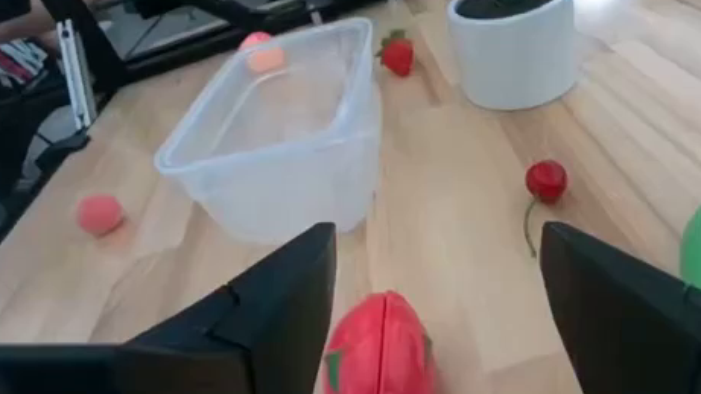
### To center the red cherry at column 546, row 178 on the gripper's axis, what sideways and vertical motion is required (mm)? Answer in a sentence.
The sideways and vertical offset from the gripper's axis to the red cherry at column 546, row 178 is 73 millimeters to the right and 56 millimeters down.

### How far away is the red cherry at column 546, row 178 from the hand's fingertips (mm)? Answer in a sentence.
The fingertips are 192 millimeters from the red cherry at column 546, row 178.

